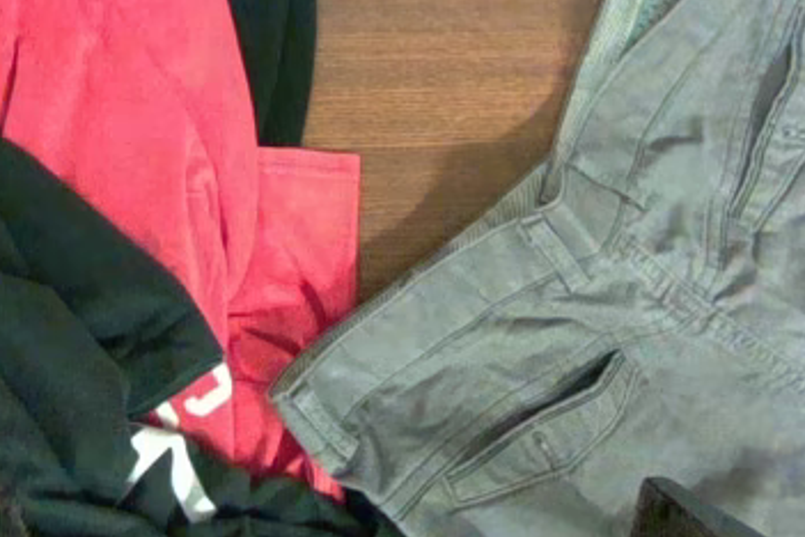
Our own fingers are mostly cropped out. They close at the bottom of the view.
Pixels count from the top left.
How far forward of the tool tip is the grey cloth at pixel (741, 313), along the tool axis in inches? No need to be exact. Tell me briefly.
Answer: Looks like 11 inches.
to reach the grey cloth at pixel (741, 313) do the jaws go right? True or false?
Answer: true
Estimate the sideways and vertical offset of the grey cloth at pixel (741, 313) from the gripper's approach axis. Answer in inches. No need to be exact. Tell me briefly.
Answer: You'd move 9 inches right and 5 inches down.
